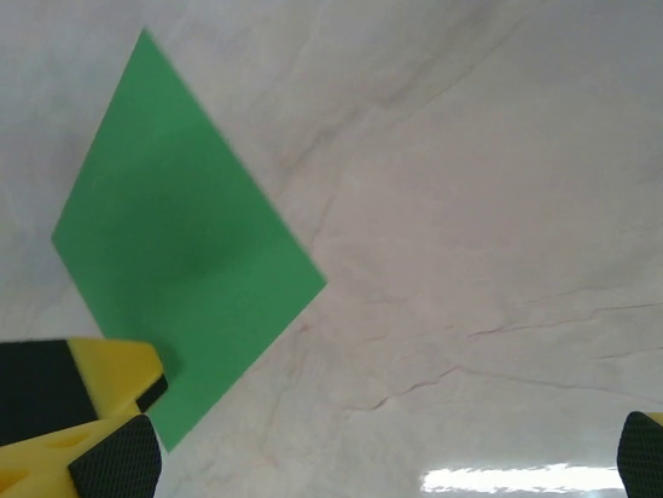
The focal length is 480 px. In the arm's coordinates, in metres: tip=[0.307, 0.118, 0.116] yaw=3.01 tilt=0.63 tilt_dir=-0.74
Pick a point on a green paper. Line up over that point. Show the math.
Green paper: pixel (181, 258)
Where the gripper would land: (528, 320)
Error right in the image ~ -0.210 m
Error up in the image ~ 0.015 m
Image right, in the arm's axes = (cos(yaw), sin(yaw)) = (cos(3.01), sin(3.01)) = (-0.991, 0.131)
Image up, in the arm's axes = (-sin(yaw), cos(yaw)) = (-0.131, -0.991)
Move = error right * image right + error up * image up = -0.210 * (-0.991, 0.131) + 0.015 * (-0.131, -0.991) = (0.206, -0.042) m
Target = tip + move = (0.307, 0.118) + (0.206, -0.042) = (0.513, 0.076) m
Distance to move = sqrt(0.206**2 + (-0.042)**2) = 0.210 m
Lined up before the move (within 0.02 m)? 0.210 >= 0.02, so no
